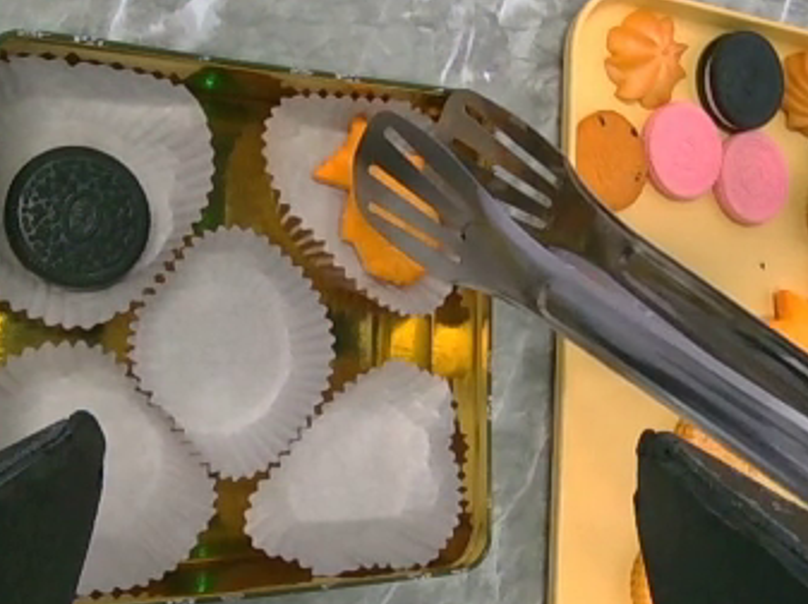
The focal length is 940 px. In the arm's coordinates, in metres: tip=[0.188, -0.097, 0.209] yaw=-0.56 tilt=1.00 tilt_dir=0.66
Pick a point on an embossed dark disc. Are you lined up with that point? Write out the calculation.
Embossed dark disc: pixel (80, 214)
Going straight down, the gripper lands at: (136, 400)
Error right in the image: about -0.017 m
Error up in the image: about 0.060 m
Image right, in the arm's axes = (cos(yaw), sin(yaw)) = (cos(-0.56), sin(-0.56)) = (0.847, -0.531)
Image up, in the arm's axes = (-sin(yaw), cos(yaw)) = (0.531, 0.847)
Move = error right * image right + error up * image up = -0.017 * (0.847, -0.531) + 0.060 * (0.531, 0.847) = (0.017, 0.060) m
Goal = tip + move = (0.188, -0.097) + (0.017, 0.060) = (0.205, -0.037) m
Length of the move = sqrt(0.017^2 + 0.060^2) = 0.062 m
Lined up (within 0.02 m)? 0.062 >= 0.02, so no
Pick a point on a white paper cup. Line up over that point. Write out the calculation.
White paper cup: pixel (154, 137)
Going straight down, the gripper lands at: (136, 400)
Error right in the image: about 0.006 m
Error up in the image: about 0.089 m
Image right, in the arm's axes = (cos(yaw), sin(yaw)) = (cos(-0.56), sin(-0.56)) = (0.847, -0.531)
Image up, in the arm's axes = (-sin(yaw), cos(yaw)) = (0.531, 0.847)
Move = error right * image right + error up * image up = 0.006 * (0.847, -0.531) + 0.089 * (0.531, 0.847) = (0.052, 0.072) m
Goal = tip + move = (0.188, -0.097) + (0.052, 0.072) = (0.240, -0.025) m
Length of the move = sqrt(0.052^2 + 0.072^2) = 0.089 m
Lined up to begin with (within 0.02 m)? 0.089 >= 0.02, so no
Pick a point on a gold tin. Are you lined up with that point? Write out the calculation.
Gold tin: pixel (224, 70)
Going straight down, the gripper lands at: (136, 400)
Error right in the image: about 0.024 m
Error up in the image: about 0.110 m
Image right, in the arm's axes = (cos(yaw), sin(yaw)) = (cos(-0.56), sin(-0.56)) = (0.847, -0.531)
Image up, in the arm's axes = (-sin(yaw), cos(yaw)) = (0.531, 0.847)
Move = error right * image right + error up * image up = 0.024 * (0.847, -0.531) + 0.110 * (0.531, 0.847) = (0.079, 0.080) m
Goal = tip + move = (0.188, -0.097) + (0.079, 0.080) = (0.267, -0.017) m
Length of the move = sqrt(0.079^2 + 0.080^2) = 0.112 m
Lined up (within 0.02 m)? 0.112 >= 0.02, so no
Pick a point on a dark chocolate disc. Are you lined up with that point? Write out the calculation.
Dark chocolate disc: pixel (744, 77)
Going straight down, the gripper lands at: (136, 400)
Error right in the image: about 0.279 m
Error up in the image: about 0.149 m
Image right, in the arm's axes = (cos(yaw), sin(yaw)) = (cos(-0.56), sin(-0.56)) = (0.847, -0.531)
Image up, in the arm's axes = (-sin(yaw), cos(yaw)) = (0.531, 0.847)
Move = error right * image right + error up * image up = 0.279 * (0.847, -0.531) + 0.149 * (0.531, 0.847) = (0.315, -0.022) m
Goal = tip + move = (0.188, -0.097) + (0.315, -0.022) = (0.503, -0.119) m
Length of the move = sqrt(0.315^2 + (-0.022)^2) = 0.316 m
Lined up (within 0.02 m)? 0.316 >= 0.02, so no
